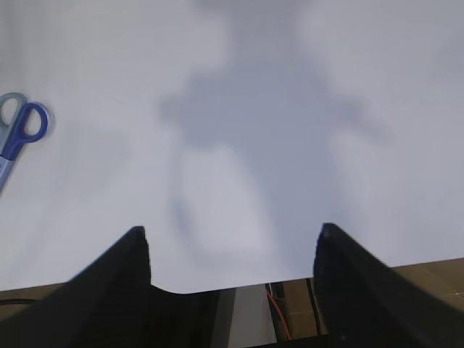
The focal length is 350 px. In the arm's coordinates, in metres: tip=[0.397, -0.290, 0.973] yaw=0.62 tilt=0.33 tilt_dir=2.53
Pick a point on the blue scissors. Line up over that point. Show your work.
Blue scissors: pixel (18, 133)
Spot straight below the gripper: (249, 164)
Offset right in the image ≈ -0.203 m
Offset up in the image ≈ 0.024 m
Image right, in the arm's axes = (cos(yaw), sin(yaw)) = (cos(0.62), sin(0.62)) = (0.814, 0.581)
Image up, in the arm's axes = (-sin(yaw), cos(yaw)) = (-0.581, 0.814)
Move = offset right · image right + offset up · image up = -0.203 · (0.814, 0.581) + 0.024 · (-0.581, 0.814) = (-0.179, -0.098) m
New position = tip + move = (0.397, -0.290) + (-0.179, -0.098) = (0.218, -0.388) m
Length of the move = √((-0.179)² + (-0.098)²) = 0.204 m
Lined up before moving (within 0.02 m)? 0.204 ≥ 0.02, so no
